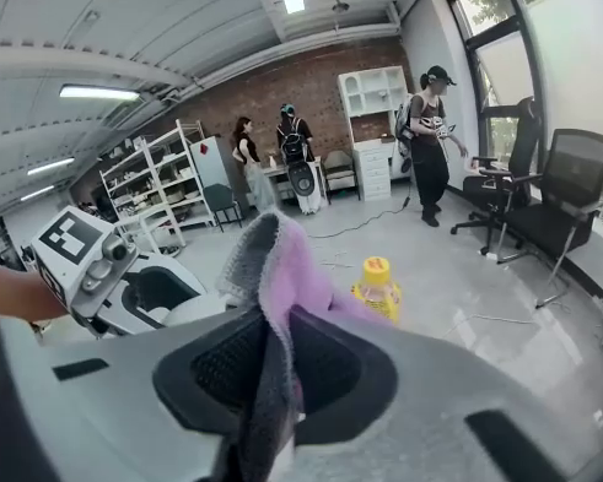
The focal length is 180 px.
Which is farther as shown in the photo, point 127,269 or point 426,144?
point 426,144

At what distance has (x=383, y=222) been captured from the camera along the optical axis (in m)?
2.094

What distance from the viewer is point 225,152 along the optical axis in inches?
112.32

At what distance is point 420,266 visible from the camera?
54.63 inches

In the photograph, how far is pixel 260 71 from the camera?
237.0 centimetres

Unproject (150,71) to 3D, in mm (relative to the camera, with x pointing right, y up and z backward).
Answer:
(-2216, 2493, -1524)

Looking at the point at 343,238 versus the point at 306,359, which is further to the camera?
the point at 343,238

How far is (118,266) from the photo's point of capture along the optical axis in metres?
0.146

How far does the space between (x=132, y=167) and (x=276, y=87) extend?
396.1 centimetres

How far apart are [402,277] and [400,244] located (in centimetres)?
44.7

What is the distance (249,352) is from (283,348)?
0.018 meters

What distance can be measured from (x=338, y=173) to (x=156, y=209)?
2.917 meters

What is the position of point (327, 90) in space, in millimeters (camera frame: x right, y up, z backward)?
(495, 2464, -2483)

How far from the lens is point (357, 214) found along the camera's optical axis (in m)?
2.424

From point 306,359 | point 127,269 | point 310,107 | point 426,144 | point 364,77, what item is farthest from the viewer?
point 310,107

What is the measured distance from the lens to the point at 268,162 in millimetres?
3239

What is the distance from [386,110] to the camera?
2376 millimetres
